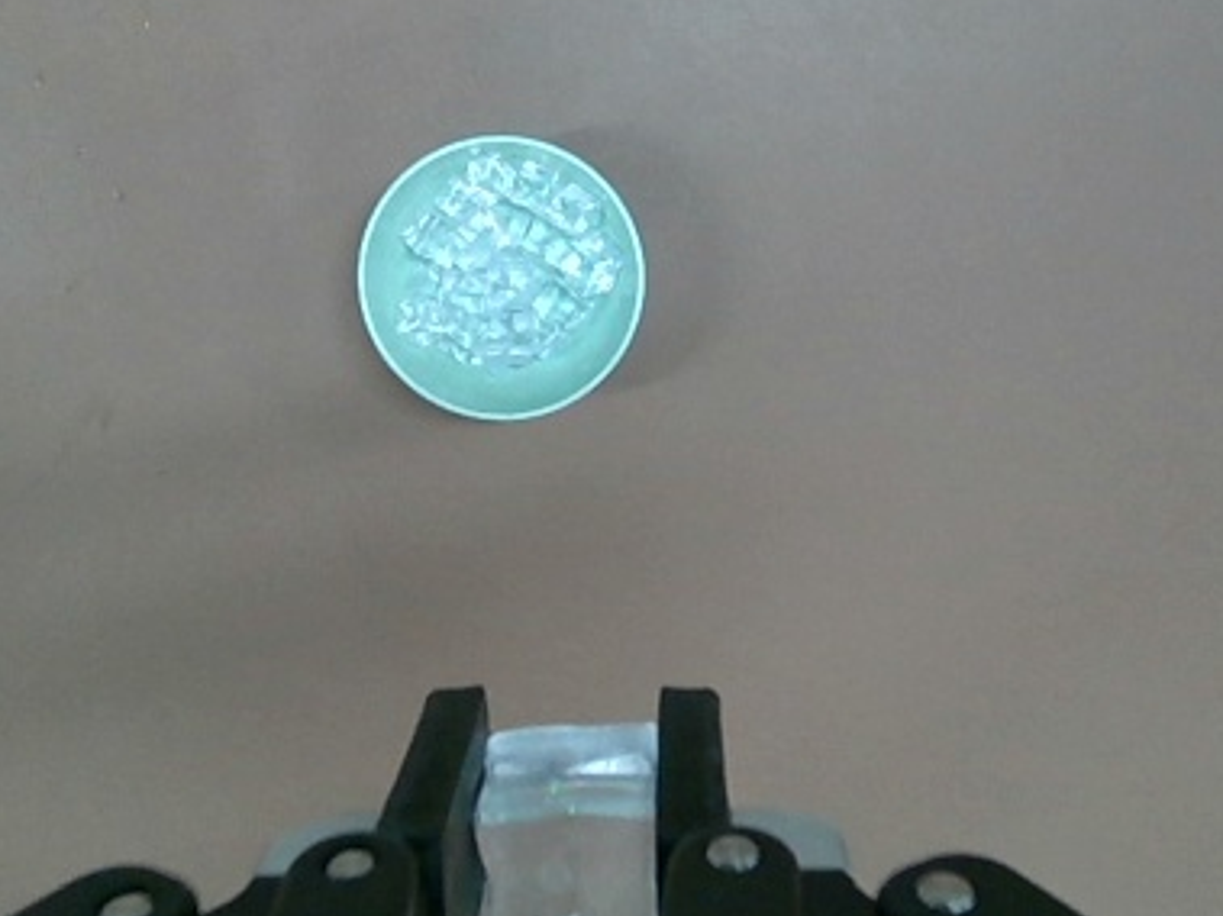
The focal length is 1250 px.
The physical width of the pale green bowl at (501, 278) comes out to 5.3in.
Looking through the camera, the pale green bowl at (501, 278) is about 24.0in away.
